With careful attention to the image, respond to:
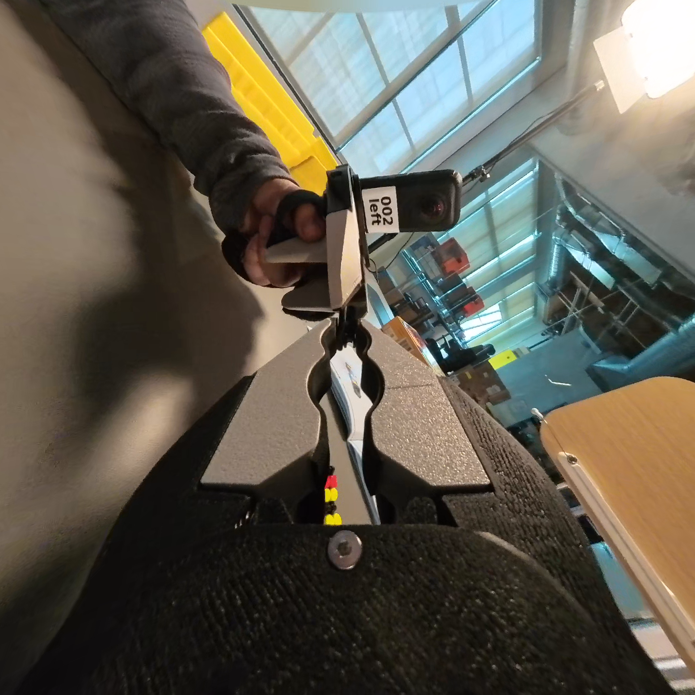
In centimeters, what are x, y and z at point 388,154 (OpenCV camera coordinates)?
(45.1, -210.5, 317.2)

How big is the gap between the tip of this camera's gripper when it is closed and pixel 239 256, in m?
0.133

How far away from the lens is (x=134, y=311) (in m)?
0.159

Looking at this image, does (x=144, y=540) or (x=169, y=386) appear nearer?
(x=144, y=540)

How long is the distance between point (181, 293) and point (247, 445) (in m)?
0.162

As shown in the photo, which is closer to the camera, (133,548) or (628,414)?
(133,548)

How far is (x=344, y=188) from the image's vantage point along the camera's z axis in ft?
0.570

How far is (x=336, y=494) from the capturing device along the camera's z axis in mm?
199

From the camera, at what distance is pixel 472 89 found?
9.532 ft

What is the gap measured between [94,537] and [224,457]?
3.02 inches

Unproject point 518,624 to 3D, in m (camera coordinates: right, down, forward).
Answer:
(0.025, 0.040, 0.042)

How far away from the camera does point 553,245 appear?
15.084 ft

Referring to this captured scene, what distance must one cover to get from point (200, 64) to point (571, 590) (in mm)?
380

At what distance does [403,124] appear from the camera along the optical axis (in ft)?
9.737

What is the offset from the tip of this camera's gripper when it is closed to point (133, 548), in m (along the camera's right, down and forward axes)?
(-0.039, 0.051, -0.099)

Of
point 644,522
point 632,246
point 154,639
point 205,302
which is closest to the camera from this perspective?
point 154,639

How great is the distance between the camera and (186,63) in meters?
0.240

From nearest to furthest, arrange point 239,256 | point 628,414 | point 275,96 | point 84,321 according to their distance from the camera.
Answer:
1. point 84,321
2. point 239,256
3. point 628,414
4. point 275,96

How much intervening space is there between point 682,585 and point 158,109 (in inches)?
28.26

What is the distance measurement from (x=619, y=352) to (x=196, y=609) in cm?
650.9

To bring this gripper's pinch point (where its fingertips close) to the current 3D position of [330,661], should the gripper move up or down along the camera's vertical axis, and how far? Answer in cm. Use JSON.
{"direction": "down", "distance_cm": 5.6}

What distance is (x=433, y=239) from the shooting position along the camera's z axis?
13.210 ft

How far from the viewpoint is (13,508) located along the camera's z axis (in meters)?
0.090

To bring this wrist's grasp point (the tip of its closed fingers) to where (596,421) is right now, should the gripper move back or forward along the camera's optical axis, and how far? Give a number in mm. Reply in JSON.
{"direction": "forward", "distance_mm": 288}

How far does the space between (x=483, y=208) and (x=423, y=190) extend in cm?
489.9

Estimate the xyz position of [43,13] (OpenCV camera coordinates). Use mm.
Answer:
(-241, -265, 231)

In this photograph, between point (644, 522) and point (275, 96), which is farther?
point (275, 96)
